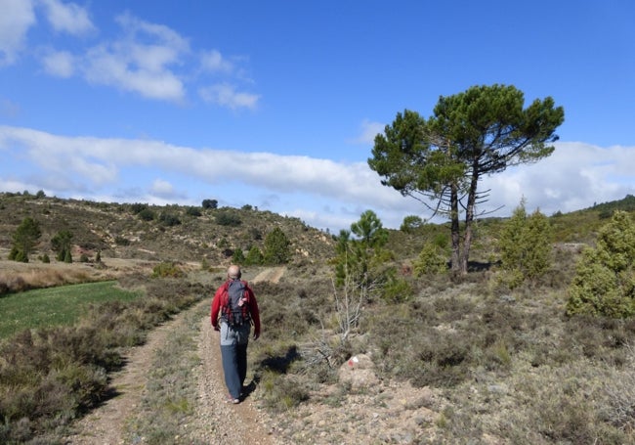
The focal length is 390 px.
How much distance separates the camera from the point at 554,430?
485 centimetres

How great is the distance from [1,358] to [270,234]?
147 feet

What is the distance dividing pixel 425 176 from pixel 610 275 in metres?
12.5

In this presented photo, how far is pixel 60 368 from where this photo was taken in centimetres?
816

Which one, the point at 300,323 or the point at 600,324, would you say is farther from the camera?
the point at 300,323

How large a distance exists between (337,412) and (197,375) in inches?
149

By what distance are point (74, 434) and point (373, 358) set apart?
571 cm

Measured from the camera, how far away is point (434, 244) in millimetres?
26375

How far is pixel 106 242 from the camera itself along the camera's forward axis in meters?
71.9

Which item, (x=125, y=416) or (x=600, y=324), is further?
(x=600, y=324)

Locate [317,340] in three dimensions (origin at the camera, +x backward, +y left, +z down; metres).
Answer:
(-9.79, 0.01, 2.96)

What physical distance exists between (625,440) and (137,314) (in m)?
15.2

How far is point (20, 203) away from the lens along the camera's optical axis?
79.1 metres

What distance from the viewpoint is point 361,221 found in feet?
40.0

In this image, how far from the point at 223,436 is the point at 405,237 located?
61747mm

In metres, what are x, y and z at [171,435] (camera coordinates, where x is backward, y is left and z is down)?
(-6.02, 2.25, 3.28)

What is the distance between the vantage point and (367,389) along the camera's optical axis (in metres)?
7.55

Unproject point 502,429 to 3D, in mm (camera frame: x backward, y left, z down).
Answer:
(-5254, -2489, 2784)

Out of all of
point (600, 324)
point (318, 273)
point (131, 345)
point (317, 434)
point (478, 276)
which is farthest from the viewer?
point (318, 273)

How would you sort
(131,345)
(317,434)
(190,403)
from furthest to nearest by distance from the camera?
1. (131,345)
2. (190,403)
3. (317,434)

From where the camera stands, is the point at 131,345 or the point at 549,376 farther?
the point at 131,345

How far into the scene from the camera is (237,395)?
293 inches

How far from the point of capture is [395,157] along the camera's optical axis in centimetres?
2436
